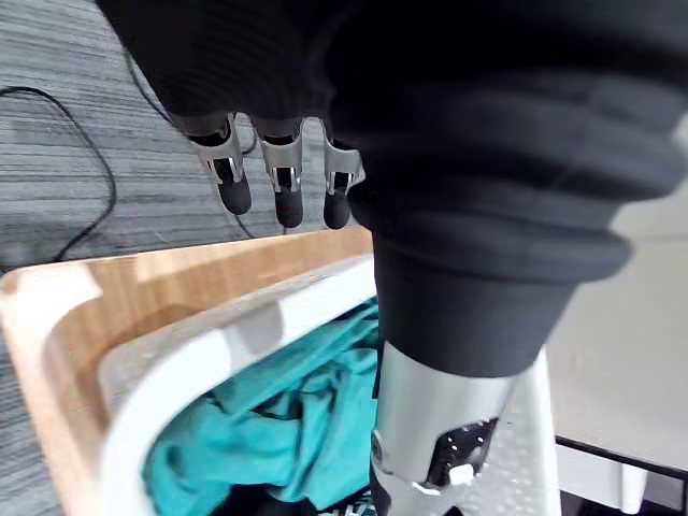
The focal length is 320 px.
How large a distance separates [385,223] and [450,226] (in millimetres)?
13

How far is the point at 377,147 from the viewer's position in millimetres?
63

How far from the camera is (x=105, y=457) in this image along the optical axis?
0.093m

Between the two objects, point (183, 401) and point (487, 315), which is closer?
point (487, 315)

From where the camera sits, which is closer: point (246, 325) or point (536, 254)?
point (536, 254)

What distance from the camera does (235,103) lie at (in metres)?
0.079

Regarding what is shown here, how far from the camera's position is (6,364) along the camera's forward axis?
44.6cm

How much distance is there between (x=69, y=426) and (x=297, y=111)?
4.81 inches

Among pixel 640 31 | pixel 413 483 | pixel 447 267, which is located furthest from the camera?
pixel 413 483

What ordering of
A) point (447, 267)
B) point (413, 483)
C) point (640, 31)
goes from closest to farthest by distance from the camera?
point (640, 31)
point (447, 267)
point (413, 483)

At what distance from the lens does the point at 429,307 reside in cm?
7.0

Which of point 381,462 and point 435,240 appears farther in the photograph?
point 381,462

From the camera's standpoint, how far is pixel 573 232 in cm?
6.0

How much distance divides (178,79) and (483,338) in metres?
0.091

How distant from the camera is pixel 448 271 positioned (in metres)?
0.065

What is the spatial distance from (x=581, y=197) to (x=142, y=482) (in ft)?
0.457

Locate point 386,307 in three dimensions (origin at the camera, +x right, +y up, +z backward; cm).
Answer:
(0.8, -0.9, -7.8)

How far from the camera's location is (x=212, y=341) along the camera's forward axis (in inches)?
3.80

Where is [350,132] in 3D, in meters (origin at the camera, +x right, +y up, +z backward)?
(0.000, 0.028, -0.066)

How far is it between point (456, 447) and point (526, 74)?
3.28 inches

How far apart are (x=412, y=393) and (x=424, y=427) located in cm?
1.1

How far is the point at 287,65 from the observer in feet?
0.216

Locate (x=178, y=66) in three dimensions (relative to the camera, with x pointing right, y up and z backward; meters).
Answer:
(-0.038, 0.045, -0.071)
